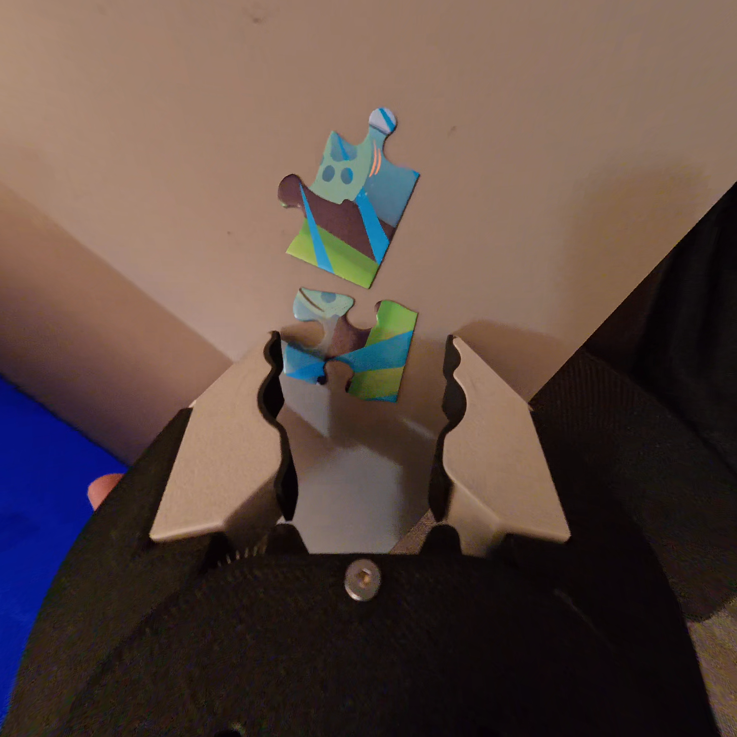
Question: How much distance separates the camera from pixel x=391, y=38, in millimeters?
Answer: 135 millimeters

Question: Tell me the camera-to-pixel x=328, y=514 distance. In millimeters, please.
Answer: 166 millimeters

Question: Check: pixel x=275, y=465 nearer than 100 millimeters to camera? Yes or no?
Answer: yes

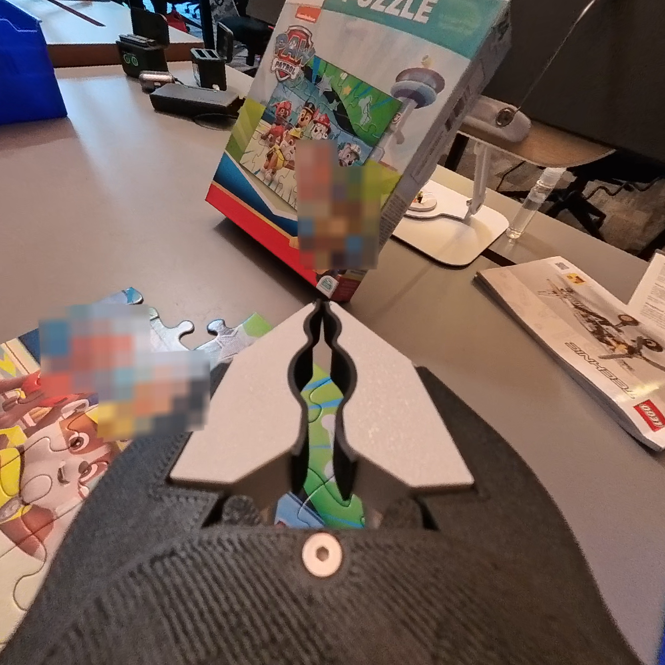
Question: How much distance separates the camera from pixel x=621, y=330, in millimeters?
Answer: 307 millimeters

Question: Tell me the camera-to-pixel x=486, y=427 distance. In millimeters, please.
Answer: 77 millimeters

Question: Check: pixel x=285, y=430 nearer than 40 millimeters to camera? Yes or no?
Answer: no

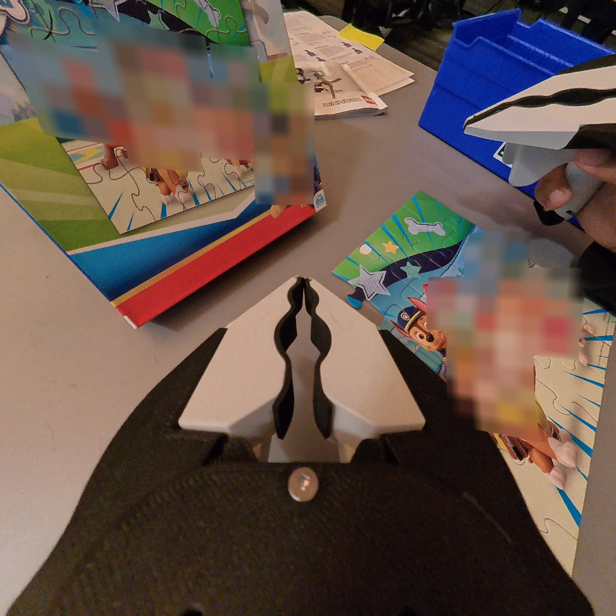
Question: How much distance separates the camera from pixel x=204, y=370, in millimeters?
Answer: 79 millimeters

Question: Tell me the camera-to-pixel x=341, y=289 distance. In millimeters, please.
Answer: 222 millimeters

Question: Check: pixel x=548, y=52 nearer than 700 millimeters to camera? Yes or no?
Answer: yes

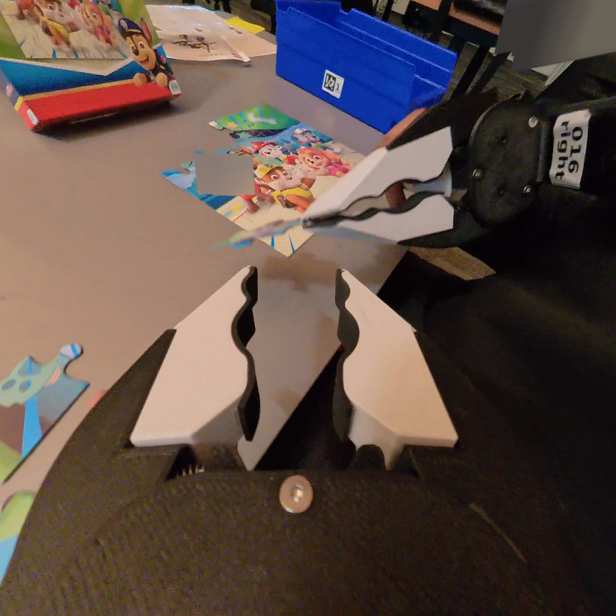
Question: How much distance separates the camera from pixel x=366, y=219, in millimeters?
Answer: 180 millimeters

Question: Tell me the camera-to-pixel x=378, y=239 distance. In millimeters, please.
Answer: 190 millimeters

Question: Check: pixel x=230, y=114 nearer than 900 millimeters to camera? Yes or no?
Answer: yes

